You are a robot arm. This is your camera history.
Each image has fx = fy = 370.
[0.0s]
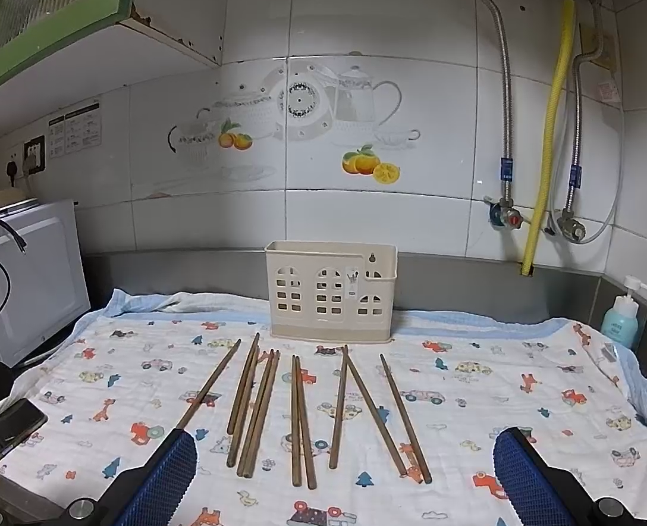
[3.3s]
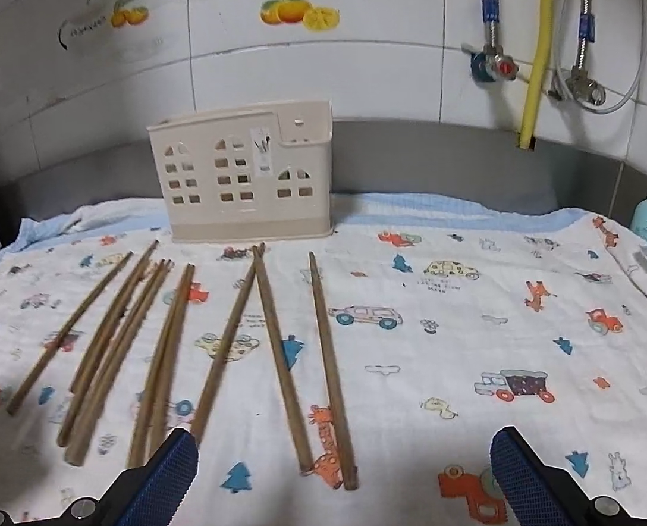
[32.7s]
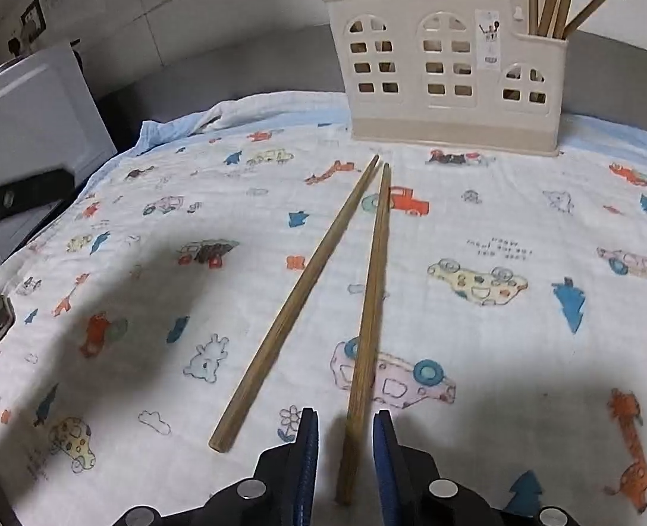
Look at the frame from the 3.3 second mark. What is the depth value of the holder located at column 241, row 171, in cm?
About 36.7 cm.
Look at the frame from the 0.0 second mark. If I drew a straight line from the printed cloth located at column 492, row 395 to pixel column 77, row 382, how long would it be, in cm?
About 59.3 cm.
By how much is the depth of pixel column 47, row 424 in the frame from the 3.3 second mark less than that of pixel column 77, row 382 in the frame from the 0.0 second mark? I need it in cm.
24.2 cm.
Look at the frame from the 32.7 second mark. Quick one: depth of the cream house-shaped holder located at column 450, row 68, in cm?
About 25.3 cm.
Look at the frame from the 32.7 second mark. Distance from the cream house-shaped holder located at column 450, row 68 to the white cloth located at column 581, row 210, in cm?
About 14.9 cm.
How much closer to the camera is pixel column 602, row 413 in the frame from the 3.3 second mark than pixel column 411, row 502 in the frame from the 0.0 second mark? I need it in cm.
8.6 cm.
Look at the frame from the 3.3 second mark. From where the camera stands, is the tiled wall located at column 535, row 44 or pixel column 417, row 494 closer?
Pixel column 417, row 494.
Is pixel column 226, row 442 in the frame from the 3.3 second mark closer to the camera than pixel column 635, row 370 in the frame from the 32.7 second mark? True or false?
False.
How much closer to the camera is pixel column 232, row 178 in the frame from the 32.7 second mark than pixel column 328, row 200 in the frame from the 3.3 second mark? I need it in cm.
6.6 cm.
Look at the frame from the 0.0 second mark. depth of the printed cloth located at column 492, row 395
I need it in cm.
About 41.8 cm.
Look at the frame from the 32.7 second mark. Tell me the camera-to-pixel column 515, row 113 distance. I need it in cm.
About 25.7 cm.
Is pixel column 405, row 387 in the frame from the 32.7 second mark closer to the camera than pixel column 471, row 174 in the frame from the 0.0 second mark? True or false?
True.
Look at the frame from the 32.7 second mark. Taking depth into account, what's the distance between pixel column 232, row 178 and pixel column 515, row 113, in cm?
About 25.4 cm.
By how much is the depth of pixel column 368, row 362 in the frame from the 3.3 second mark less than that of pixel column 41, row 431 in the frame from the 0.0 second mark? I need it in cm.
8.5 cm.
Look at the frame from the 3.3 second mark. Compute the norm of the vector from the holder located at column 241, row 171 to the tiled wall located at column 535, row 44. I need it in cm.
About 42.5 cm.
